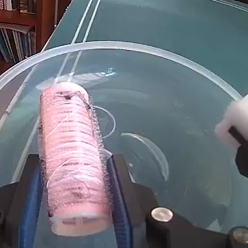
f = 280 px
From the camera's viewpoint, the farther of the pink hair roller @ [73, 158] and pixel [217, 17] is pixel [217, 17].
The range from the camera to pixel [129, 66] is 251 mm.
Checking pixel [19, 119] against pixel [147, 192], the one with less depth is pixel [147, 192].
